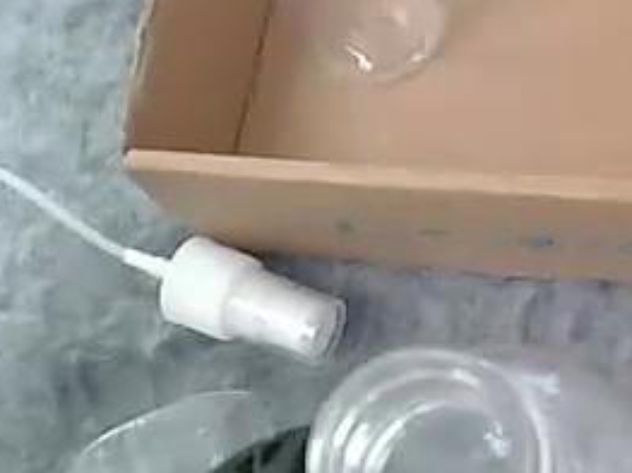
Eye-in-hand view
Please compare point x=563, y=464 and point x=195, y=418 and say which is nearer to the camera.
Point x=563, y=464
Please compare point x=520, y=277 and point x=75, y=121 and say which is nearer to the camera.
Point x=520, y=277
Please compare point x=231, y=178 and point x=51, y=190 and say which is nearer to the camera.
Point x=231, y=178
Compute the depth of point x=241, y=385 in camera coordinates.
About 28.0 cm
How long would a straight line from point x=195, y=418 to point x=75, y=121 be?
About 10.2 cm
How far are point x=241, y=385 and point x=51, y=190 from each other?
About 8.6 cm
